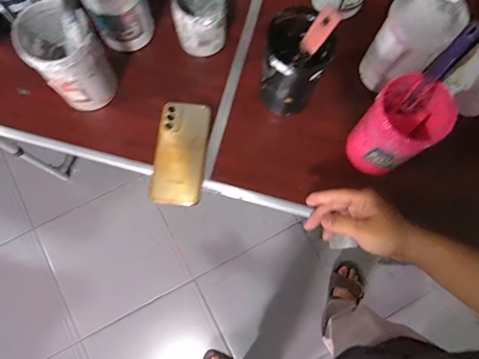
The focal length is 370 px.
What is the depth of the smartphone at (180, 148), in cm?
59.5
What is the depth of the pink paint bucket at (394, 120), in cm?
52.6
